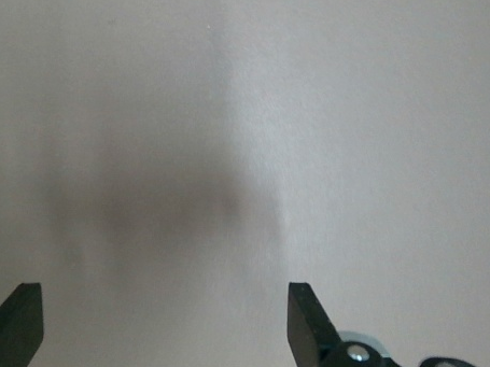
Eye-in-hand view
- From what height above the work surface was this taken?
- The camera is at 22.6 centimetres.
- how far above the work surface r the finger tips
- The tips are 6.3 centimetres up.
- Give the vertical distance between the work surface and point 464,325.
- Its height is 0.0 centimetres.
